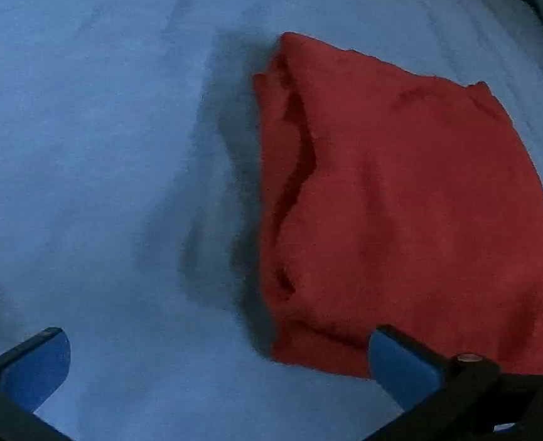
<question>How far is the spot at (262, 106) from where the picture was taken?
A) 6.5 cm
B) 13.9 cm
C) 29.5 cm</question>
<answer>C</answer>
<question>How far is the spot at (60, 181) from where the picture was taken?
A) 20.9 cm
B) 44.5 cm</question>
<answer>A</answer>
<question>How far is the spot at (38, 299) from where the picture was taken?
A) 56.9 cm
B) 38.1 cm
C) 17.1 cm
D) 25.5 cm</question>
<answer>C</answer>
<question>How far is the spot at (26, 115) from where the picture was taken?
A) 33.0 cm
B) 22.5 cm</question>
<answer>B</answer>
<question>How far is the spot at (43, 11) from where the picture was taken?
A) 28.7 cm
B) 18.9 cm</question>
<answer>A</answer>
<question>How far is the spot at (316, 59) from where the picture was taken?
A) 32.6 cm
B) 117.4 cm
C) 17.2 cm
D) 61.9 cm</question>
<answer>A</answer>
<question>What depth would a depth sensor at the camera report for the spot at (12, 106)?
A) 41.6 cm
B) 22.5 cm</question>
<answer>B</answer>
